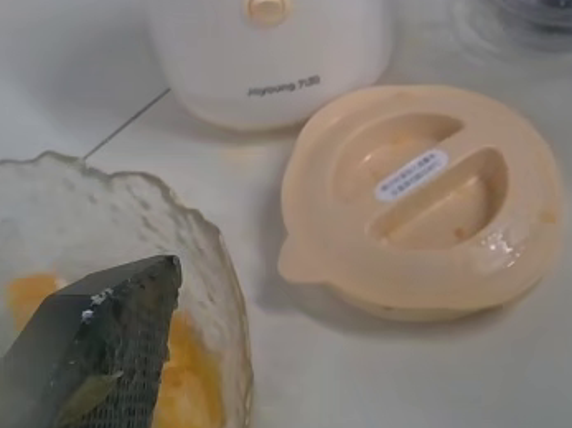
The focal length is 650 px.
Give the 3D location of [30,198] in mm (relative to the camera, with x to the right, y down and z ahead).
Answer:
(-103, -6, 272)

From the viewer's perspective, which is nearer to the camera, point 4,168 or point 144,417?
point 144,417

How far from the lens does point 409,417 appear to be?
0.813ft

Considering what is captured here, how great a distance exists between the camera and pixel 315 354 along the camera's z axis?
0.886 ft

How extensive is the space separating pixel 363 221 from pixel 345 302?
3.7 cm

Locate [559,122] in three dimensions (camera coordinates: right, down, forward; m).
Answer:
(0.142, -0.048, 0.328)

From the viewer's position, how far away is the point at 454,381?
0.831 ft

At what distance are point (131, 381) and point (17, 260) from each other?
8.63 inches

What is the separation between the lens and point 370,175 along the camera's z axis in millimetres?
300

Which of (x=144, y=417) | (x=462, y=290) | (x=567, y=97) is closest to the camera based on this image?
(x=144, y=417)

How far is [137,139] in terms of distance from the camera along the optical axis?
37.2 centimetres

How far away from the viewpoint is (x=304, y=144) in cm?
31.5

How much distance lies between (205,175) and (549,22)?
0.201m

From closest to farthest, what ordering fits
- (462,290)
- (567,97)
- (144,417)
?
(144,417)
(462,290)
(567,97)

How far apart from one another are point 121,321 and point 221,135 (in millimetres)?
291

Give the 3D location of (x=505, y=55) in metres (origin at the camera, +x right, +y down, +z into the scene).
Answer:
(0.126, -0.092, 0.366)

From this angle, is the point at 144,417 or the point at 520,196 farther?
the point at 520,196

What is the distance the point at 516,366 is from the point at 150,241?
0.157 metres

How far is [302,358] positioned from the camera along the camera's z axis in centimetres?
27.0

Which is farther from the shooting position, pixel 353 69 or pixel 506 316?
pixel 353 69

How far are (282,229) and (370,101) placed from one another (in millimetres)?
80

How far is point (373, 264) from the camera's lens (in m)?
0.265

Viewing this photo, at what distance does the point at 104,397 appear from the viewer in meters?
0.072
